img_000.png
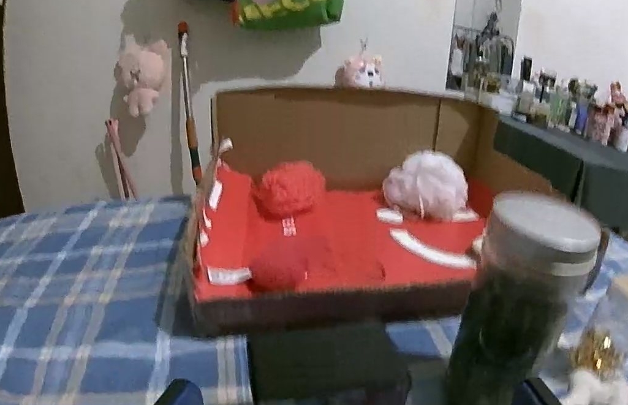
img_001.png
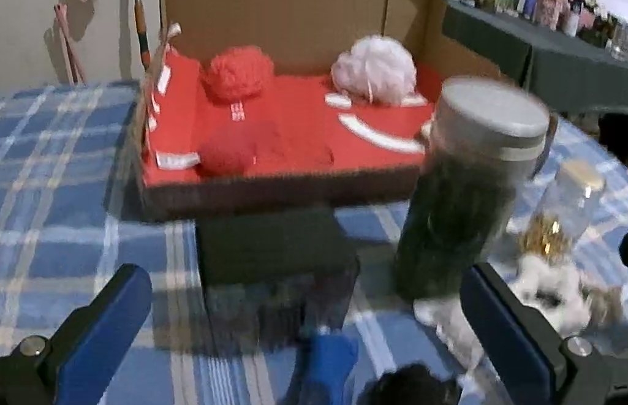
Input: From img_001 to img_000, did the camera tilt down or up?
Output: up
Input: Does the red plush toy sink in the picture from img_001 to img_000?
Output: yes
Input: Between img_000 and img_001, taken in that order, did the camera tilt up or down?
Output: down
